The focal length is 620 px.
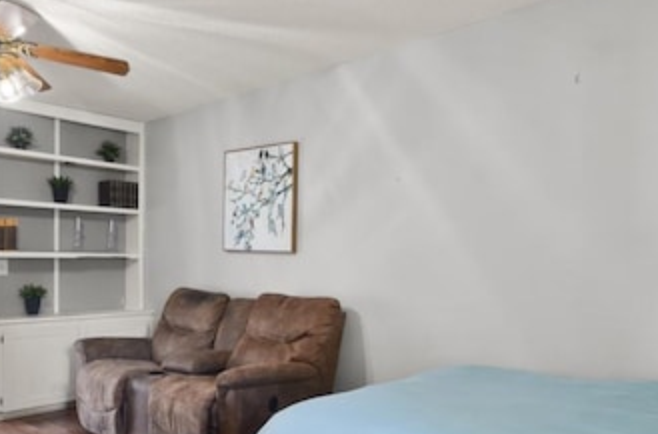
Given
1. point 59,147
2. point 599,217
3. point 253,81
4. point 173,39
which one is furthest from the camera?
point 59,147

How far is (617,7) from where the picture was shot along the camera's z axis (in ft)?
9.29

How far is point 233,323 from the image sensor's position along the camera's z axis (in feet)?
14.2

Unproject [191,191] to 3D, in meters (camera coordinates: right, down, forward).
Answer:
(-1.13, -0.20, 5.15)

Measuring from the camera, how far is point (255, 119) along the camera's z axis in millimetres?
4614

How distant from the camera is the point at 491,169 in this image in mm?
3210

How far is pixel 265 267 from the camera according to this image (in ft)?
14.6

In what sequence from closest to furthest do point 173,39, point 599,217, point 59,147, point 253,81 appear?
point 599,217
point 173,39
point 253,81
point 59,147

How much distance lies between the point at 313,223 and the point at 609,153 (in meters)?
1.94

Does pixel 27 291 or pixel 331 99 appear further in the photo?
pixel 27 291

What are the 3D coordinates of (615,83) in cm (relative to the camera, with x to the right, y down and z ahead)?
(129, -60, 281)

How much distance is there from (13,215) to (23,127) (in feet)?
2.35

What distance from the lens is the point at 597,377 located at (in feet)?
8.97

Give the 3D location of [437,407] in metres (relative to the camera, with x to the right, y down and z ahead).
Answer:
(0.37, 0.66, 2.07)

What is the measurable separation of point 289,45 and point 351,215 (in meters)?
1.07

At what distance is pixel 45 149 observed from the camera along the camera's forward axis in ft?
17.3

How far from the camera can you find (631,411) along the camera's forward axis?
2.02 m

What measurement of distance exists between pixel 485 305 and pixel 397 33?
1.57m

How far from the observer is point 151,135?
5.66 m

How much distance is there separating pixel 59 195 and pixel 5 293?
896 millimetres

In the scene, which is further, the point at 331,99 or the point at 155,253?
the point at 155,253

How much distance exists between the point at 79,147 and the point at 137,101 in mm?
900

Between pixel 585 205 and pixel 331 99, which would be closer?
pixel 585 205
